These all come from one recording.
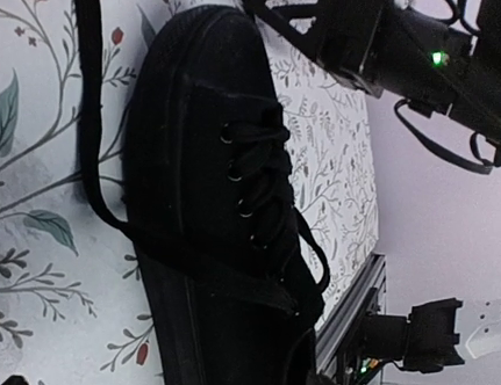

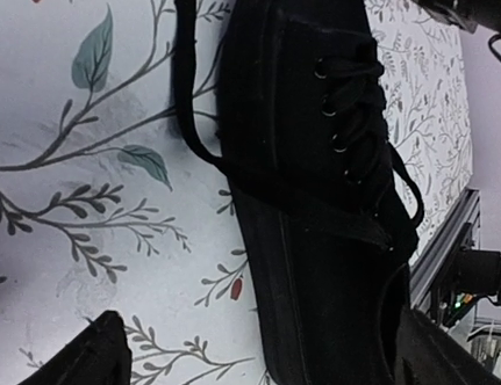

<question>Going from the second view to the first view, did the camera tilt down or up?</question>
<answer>up</answer>
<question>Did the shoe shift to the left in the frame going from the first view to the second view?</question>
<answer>no</answer>
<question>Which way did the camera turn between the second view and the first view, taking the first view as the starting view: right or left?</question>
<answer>left</answer>
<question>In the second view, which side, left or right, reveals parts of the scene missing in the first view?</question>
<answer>left</answer>
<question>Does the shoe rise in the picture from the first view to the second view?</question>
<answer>yes</answer>
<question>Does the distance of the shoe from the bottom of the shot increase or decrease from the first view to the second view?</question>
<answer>increase</answer>
